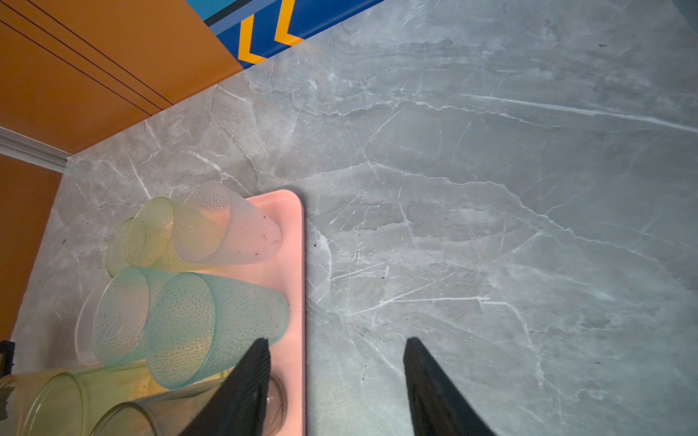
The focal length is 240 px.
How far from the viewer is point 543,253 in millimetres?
216

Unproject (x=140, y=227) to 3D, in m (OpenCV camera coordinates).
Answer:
(-0.227, 0.015, 0.276)

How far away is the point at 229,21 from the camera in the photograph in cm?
41.3

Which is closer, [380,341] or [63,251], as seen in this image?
[380,341]

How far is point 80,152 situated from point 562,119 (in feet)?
3.162

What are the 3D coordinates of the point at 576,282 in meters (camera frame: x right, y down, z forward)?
(0.195, 0.054, 0.202)

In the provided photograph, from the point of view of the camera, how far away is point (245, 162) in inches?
15.36

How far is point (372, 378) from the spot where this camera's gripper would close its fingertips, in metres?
0.178

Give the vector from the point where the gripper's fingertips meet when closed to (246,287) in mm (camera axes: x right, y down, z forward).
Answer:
(-91, 16, 137)

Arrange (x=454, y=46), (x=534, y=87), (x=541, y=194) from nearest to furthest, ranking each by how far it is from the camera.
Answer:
(x=541, y=194)
(x=534, y=87)
(x=454, y=46)

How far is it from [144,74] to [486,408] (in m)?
0.710

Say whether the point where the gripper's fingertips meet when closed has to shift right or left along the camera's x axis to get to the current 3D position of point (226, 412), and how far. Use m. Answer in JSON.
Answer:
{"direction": "left", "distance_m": 0.030}

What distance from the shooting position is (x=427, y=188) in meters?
0.270

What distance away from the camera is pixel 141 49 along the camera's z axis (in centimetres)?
43.9

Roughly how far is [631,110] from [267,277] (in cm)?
40.2

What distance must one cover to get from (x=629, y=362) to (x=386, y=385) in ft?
0.601

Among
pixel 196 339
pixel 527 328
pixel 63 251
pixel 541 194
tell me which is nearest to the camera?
pixel 196 339

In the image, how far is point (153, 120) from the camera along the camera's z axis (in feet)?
1.741

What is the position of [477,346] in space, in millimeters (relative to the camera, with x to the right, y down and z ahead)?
(120, 110, 216)

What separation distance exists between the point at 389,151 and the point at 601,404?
0.269 meters

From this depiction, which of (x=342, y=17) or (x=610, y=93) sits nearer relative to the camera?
(x=610, y=93)

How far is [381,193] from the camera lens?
0.289 metres

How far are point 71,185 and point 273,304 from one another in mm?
686

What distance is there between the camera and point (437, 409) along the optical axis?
6.6cm

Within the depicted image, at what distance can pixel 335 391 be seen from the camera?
0.249 metres

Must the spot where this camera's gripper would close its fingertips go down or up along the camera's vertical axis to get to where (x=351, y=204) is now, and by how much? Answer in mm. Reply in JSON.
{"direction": "up", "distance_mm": 60}
